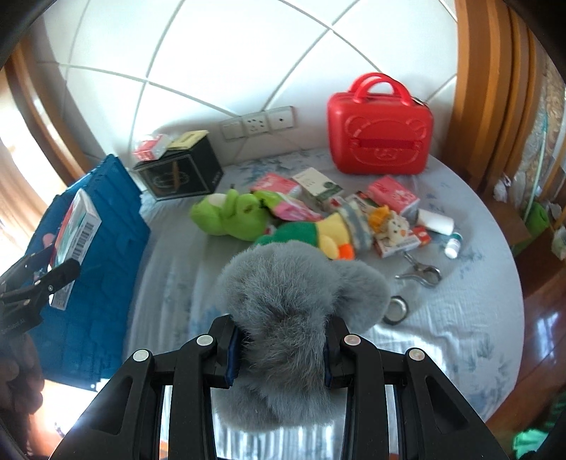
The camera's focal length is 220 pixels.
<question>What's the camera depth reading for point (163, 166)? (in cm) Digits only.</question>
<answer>56</answer>
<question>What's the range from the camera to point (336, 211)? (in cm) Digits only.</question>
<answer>42</answer>
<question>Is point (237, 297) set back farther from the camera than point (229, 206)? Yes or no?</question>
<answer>no</answer>
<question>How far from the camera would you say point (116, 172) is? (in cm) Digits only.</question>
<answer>43</answer>
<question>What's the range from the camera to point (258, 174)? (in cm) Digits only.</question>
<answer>68</answer>
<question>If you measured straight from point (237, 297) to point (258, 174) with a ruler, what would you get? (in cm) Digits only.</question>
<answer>64</answer>
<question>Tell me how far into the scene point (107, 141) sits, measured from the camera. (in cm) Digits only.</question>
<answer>57</answer>
